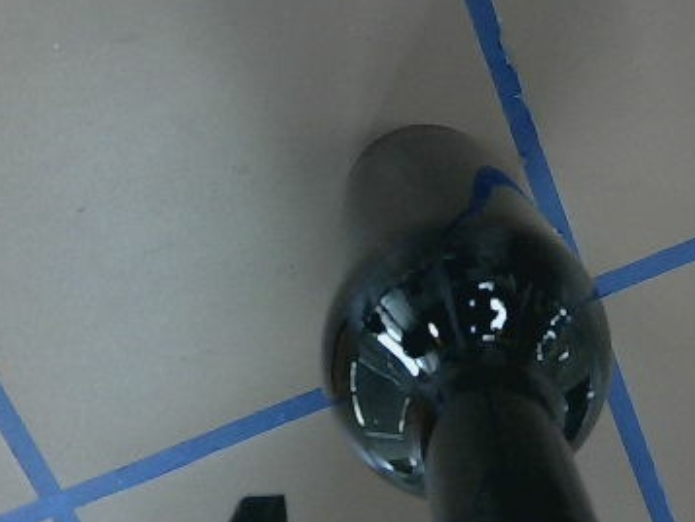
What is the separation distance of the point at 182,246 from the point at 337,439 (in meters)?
0.107

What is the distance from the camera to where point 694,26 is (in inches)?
13.34

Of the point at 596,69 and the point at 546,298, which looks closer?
the point at 546,298

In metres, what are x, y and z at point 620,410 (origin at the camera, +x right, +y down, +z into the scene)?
(0.121, 0.067, 0.395)

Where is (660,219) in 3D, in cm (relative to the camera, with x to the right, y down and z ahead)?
(13.1, -1.7, 36.5)

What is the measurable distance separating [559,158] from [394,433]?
18.6cm

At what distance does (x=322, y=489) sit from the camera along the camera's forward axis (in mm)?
409

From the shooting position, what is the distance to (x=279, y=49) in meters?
0.345

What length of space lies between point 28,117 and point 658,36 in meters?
0.246

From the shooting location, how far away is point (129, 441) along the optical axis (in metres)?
0.401

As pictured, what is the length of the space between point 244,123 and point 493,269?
0.573 ft

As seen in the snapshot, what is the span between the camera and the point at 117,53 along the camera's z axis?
13.67 inches

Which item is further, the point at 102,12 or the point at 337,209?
the point at 337,209

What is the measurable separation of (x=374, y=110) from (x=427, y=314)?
0.164 metres

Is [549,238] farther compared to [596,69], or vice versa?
[596,69]

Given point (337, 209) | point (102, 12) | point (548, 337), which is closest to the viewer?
point (548, 337)

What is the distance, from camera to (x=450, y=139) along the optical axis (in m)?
0.334

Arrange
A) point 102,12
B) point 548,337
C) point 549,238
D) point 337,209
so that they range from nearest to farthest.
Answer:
point 548,337 → point 549,238 → point 102,12 → point 337,209

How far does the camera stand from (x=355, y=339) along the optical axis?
0.705ft

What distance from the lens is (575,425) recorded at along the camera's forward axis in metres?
0.211

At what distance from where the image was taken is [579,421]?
8.32 inches

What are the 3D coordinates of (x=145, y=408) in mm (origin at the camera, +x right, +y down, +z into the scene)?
(-83, 61, 396)

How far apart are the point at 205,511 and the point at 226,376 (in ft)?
0.213
